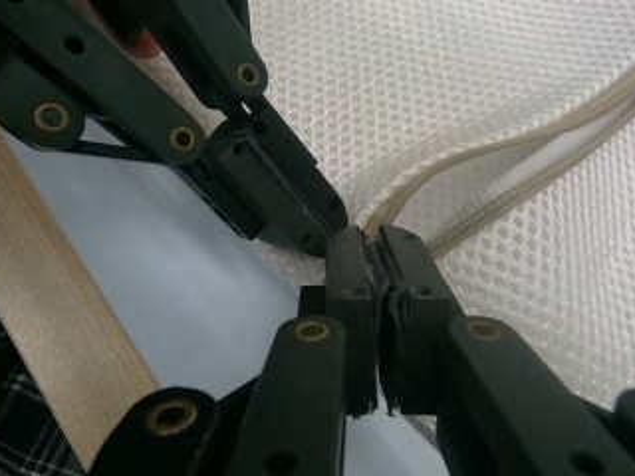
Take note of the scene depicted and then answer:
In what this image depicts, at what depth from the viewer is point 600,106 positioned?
0.12 meters

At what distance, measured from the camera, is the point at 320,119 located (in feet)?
0.38

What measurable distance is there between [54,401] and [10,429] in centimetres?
10.0

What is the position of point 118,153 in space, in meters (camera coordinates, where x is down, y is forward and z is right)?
(-0.017, 0.090, -0.041)

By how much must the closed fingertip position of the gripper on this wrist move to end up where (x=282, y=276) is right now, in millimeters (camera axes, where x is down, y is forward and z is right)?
(3, 15, -23)

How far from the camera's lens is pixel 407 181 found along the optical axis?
10.7 cm

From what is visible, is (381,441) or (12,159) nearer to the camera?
(381,441)

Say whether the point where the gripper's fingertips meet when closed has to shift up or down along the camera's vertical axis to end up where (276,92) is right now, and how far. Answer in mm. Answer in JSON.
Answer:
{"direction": "up", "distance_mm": 49}

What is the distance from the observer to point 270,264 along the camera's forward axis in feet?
0.42

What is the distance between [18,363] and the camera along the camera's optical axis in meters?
0.20

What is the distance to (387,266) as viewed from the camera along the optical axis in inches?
3.42

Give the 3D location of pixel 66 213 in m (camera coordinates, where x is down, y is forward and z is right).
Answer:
(-0.007, 0.131, -0.075)

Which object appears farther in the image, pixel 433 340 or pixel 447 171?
pixel 447 171

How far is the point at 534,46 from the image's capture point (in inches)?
5.18

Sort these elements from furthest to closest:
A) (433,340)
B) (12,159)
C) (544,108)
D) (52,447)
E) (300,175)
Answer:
(52,447) → (12,159) → (544,108) → (300,175) → (433,340)

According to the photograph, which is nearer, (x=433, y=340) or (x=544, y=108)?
(x=433, y=340)

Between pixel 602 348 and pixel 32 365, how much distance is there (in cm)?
16.1

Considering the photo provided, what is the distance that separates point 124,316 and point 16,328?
1.71 inches

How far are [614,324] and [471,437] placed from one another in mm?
64

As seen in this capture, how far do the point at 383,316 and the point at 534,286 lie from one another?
0.145ft

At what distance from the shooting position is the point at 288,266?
4.92 inches

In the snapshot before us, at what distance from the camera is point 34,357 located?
136mm

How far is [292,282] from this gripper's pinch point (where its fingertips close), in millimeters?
24

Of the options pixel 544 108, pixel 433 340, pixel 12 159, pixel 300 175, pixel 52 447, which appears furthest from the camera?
pixel 52 447

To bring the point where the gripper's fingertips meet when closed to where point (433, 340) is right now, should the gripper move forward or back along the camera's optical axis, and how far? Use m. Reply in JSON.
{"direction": "back", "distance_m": 0.041}

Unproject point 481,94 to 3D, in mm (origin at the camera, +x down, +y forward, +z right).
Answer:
(-41, 122, 47)

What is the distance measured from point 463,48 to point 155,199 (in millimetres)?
105
